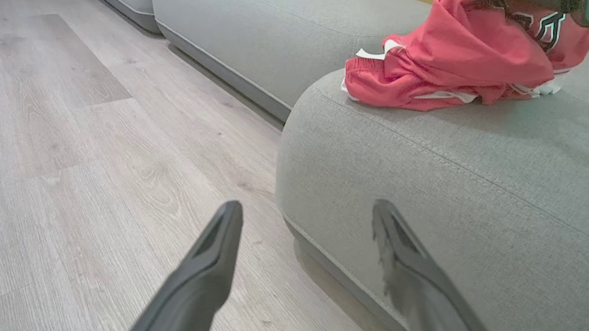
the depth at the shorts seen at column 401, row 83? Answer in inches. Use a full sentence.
The distance between the lens and the shorts seen at column 401, row 83 is 14.7 in.
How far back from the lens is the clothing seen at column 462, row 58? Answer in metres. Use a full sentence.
The clothing seen at column 462, row 58 has a depth from the camera of 0.338 m.
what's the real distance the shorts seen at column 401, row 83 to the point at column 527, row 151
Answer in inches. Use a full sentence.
From the shorts seen at column 401, row 83 to the point at column 527, row 151 it is 6.0 in.
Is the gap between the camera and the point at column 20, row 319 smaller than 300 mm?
no
